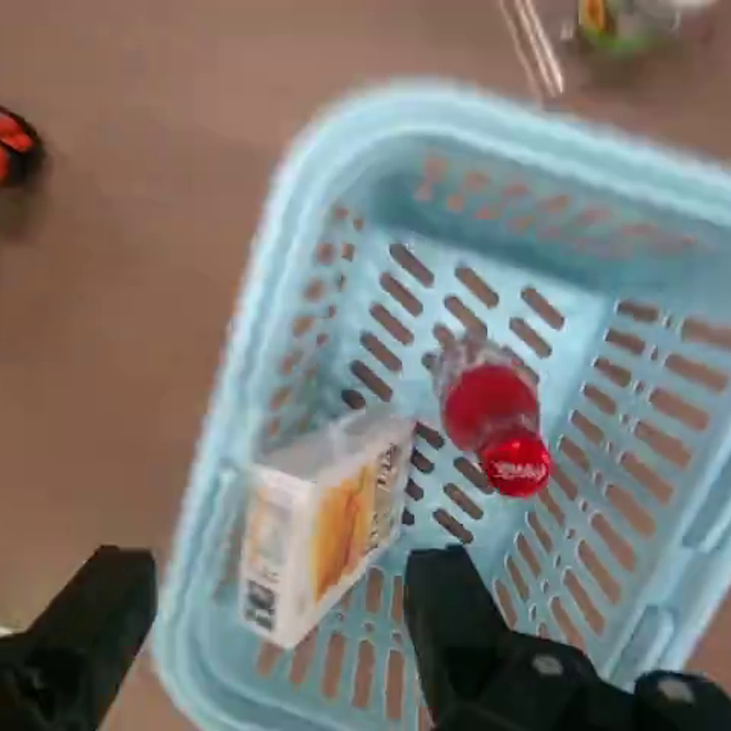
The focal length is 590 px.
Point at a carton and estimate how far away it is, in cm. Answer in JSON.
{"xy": [320, 536], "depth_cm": 30.6}
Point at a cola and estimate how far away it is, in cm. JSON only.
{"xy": [497, 427], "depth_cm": 25.4}
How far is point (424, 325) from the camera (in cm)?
41.6
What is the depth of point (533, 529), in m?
0.40
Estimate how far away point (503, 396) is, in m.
0.28
